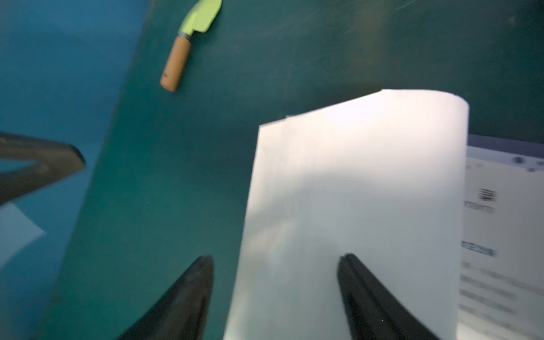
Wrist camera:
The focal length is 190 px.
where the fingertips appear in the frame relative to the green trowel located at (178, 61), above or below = below
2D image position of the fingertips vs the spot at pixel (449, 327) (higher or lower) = higher
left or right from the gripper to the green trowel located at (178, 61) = left
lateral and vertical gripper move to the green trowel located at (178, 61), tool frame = left: 0.156 m, up: 0.086 m
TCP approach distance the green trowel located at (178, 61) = 0.284 m
